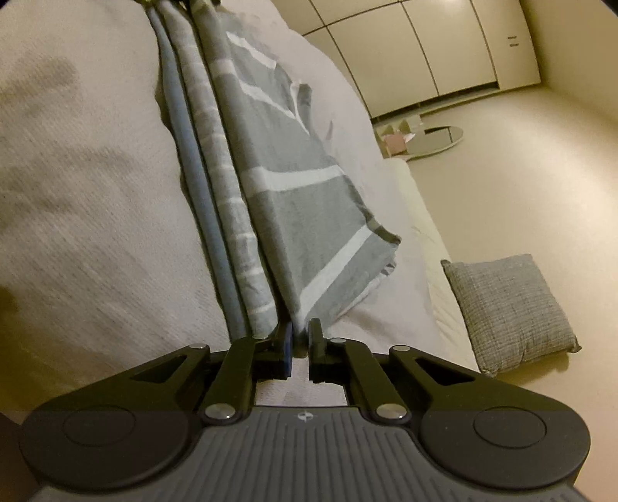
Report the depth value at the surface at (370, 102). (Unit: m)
I'd estimate 1.971 m.

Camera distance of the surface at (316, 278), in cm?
Estimated at 19.7 cm.

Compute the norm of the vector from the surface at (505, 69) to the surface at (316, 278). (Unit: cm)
I get 265.9 cm.

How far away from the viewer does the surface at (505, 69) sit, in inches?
Somewhere near 60.9 in.

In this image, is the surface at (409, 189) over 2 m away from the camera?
No

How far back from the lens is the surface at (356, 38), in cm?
The surface at (356, 38) sits about 161.6 cm away.

